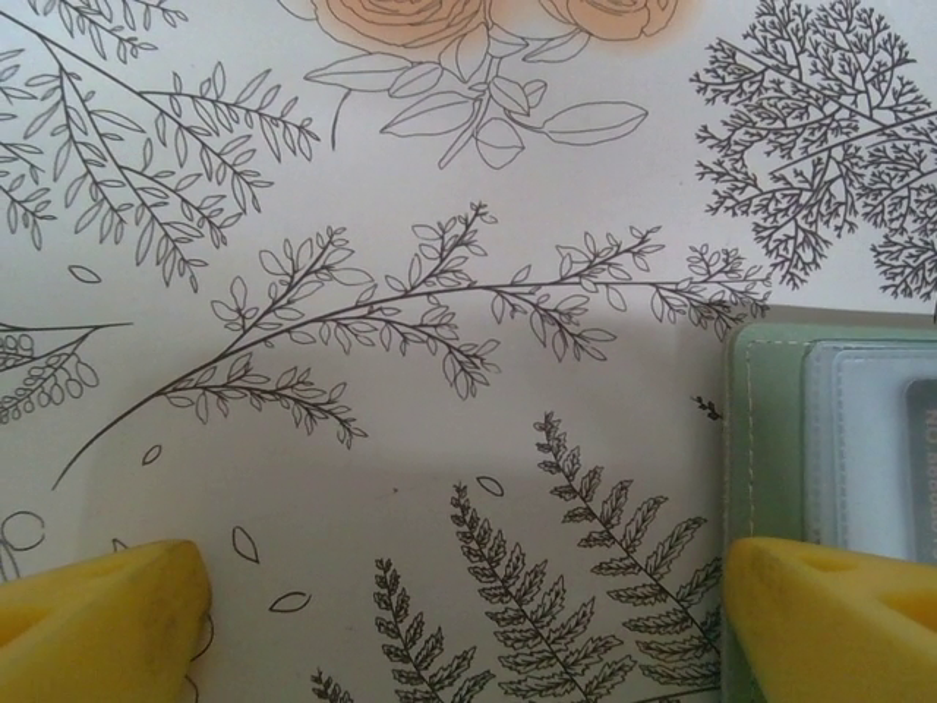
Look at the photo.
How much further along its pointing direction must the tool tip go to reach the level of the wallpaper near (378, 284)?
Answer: 2.8 cm
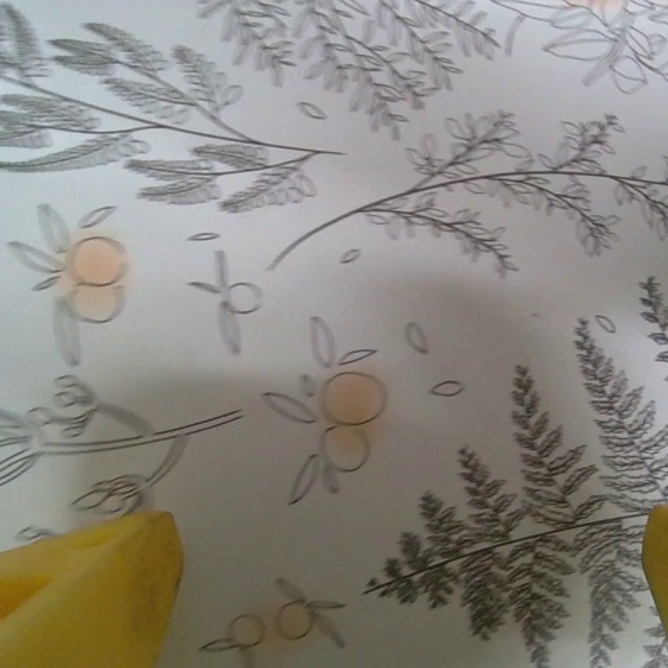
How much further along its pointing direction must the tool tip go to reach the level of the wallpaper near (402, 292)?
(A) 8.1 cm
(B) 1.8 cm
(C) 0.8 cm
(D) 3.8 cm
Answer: D
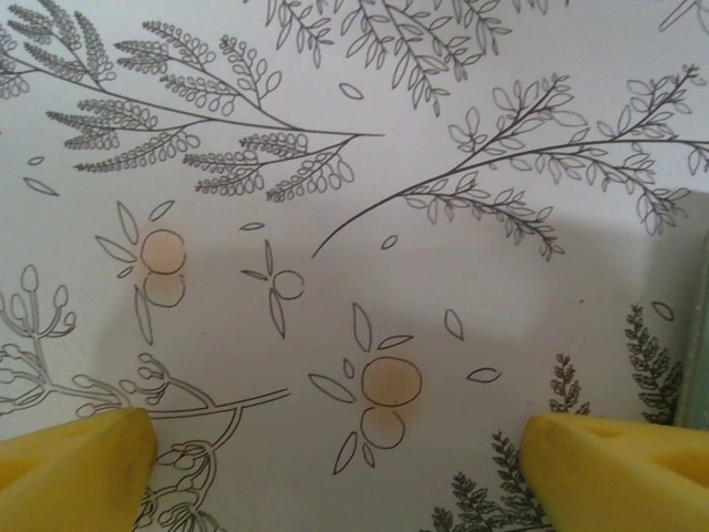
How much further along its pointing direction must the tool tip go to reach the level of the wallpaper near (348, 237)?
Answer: 1.7 cm
